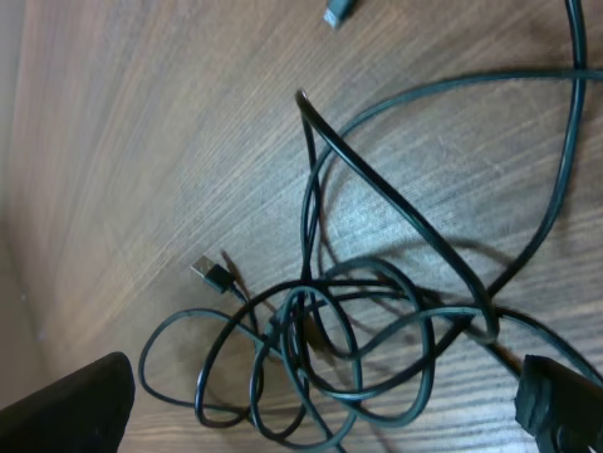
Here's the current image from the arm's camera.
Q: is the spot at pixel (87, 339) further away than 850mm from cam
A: No.
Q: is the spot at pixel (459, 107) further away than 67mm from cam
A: Yes.
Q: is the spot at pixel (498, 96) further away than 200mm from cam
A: No.
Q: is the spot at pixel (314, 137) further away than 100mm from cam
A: Yes.
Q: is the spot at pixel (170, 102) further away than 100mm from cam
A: Yes.
